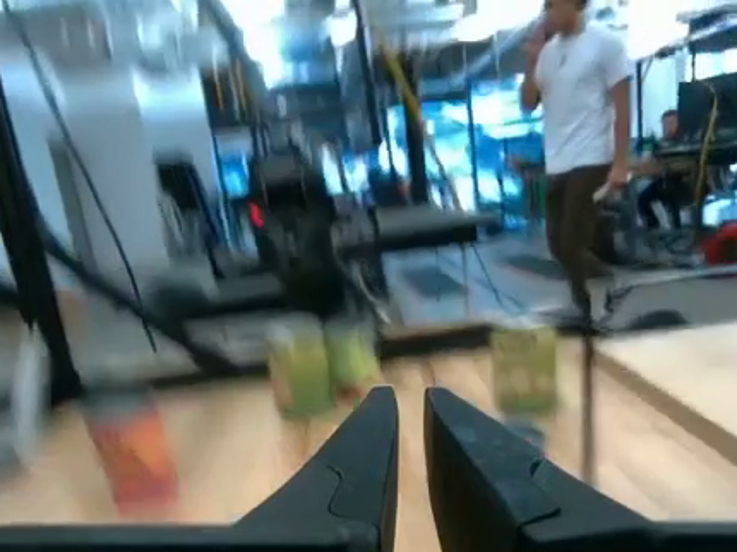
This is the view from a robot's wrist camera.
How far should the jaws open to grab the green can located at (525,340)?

6.3 centimetres

